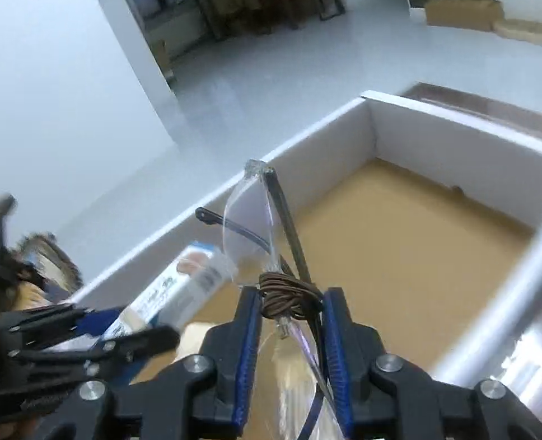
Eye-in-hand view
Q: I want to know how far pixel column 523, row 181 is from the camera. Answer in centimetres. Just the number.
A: 29.4
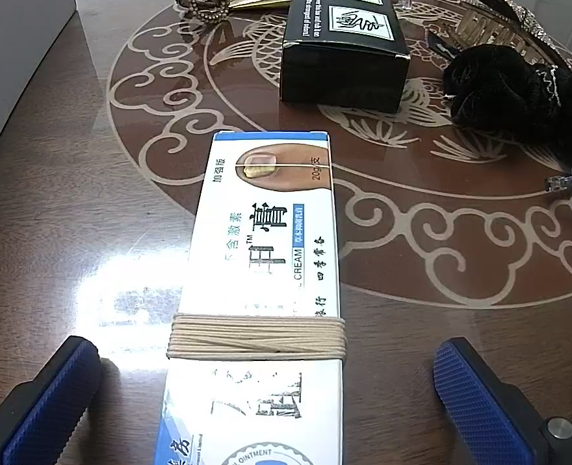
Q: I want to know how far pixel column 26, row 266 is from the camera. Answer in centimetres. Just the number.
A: 13.7
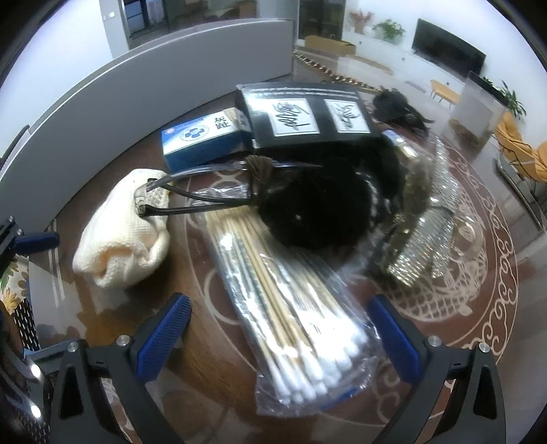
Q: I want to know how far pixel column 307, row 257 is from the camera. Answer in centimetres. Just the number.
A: 12.1
